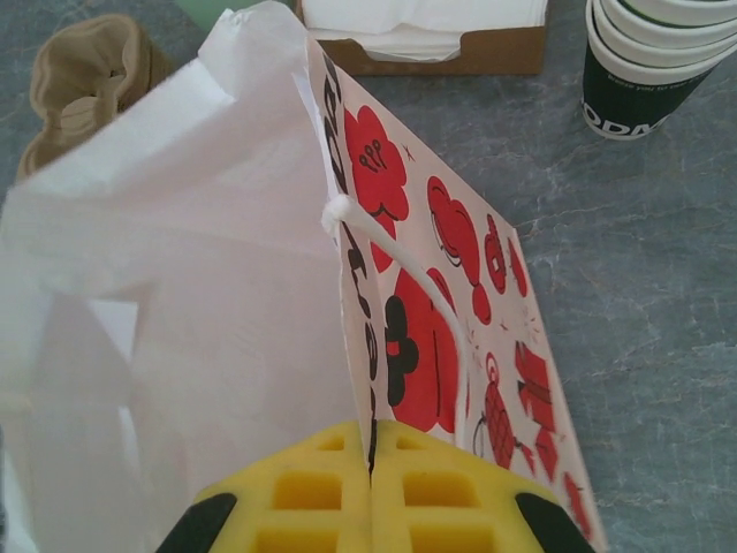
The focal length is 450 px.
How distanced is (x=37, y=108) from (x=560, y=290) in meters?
0.460

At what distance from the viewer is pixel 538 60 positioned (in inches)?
14.10

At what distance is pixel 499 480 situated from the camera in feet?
0.217

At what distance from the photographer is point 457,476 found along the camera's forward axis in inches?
2.72

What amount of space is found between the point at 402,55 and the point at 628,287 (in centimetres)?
25.5

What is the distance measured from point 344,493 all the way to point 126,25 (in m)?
0.462

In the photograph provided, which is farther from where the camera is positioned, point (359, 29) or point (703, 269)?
point (359, 29)

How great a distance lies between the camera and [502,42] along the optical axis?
13.60 inches

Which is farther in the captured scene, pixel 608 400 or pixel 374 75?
pixel 374 75

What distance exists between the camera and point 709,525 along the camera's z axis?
291 mm

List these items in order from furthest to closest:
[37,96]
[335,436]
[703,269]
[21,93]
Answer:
[21,93], [37,96], [703,269], [335,436]

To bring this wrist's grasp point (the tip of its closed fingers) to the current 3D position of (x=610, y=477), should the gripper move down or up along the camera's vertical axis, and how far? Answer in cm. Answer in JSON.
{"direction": "down", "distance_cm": 10.7}

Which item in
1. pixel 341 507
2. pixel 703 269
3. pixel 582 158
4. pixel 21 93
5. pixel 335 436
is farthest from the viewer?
pixel 21 93

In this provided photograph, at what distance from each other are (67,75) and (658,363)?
55.0 centimetres

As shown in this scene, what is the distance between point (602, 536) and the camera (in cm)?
30.0

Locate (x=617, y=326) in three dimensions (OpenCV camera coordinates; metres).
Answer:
(0.178, 0.039, 0.326)

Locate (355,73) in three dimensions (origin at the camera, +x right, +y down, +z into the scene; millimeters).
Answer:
(-17, -186, 418)

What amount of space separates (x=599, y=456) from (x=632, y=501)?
0.034 meters

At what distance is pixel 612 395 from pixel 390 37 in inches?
12.83

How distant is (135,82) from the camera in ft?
1.229

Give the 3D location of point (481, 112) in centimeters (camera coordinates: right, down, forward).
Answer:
(9.3, -13.7, 38.4)

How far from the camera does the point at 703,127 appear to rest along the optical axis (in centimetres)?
33.4

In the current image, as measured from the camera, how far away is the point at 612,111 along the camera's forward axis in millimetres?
307

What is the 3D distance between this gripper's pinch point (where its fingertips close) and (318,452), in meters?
0.021

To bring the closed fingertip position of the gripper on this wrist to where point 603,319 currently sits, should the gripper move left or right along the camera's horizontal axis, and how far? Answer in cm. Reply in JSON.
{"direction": "right", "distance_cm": 17.0}

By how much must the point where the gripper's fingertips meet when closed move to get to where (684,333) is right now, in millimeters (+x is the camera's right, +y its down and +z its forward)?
(219, 8, 220)

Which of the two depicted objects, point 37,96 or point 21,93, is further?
point 21,93
